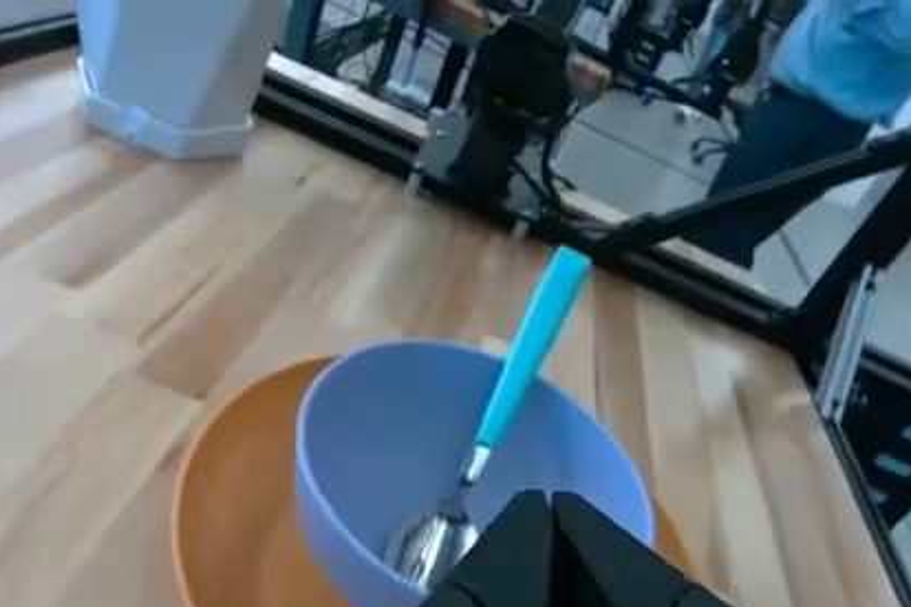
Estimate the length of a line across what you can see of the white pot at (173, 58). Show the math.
Physical size: about 13.1 cm
Edge pixels: (80, 79), (261, 79)
Size in pixels = 261 - 80 = 181 px
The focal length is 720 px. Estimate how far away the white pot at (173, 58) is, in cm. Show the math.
Distance = focal length * physical size / size in pixels = 720 * 13.1 / 181 = 52.1 cm
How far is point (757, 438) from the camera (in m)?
0.578
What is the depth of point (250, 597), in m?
0.297
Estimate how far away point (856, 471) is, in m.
0.600
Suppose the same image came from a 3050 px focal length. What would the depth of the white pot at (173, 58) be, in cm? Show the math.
Distance = focal length * physical size / size in pixels = 3050 * 13.1 / 181 = 220.7 cm
